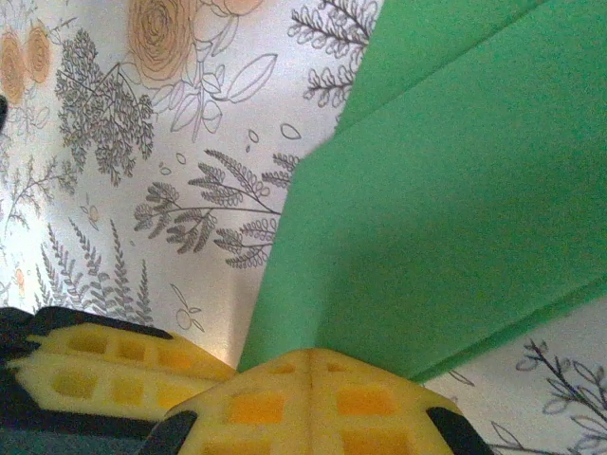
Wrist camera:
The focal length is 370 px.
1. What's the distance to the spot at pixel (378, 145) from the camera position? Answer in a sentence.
The camera sees the spot at pixel (378, 145) at a depth of 7.8 cm.
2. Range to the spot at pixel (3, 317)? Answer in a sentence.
The distance from the camera to the spot at pixel (3, 317) is 9.9 cm.
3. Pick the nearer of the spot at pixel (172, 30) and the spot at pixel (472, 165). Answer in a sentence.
Measured from the camera, the closer of the spot at pixel (172, 30) and the spot at pixel (472, 165) is the spot at pixel (472, 165).
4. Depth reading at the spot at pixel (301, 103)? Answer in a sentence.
The distance from the camera to the spot at pixel (301, 103) is 9.3 cm.
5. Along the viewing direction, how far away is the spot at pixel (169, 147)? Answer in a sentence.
In camera coordinates, the spot at pixel (169, 147) has a depth of 12.9 cm.
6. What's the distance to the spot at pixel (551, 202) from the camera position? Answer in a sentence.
The range from the camera to the spot at pixel (551, 202) is 6.1 cm.
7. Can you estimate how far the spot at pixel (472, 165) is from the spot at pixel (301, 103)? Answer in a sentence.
From the spot at pixel (301, 103) to the spot at pixel (472, 165) it is 4.6 cm.
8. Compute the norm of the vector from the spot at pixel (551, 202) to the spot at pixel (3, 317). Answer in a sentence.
The distance of the spot at pixel (551, 202) from the spot at pixel (3, 317) is about 13.1 cm.
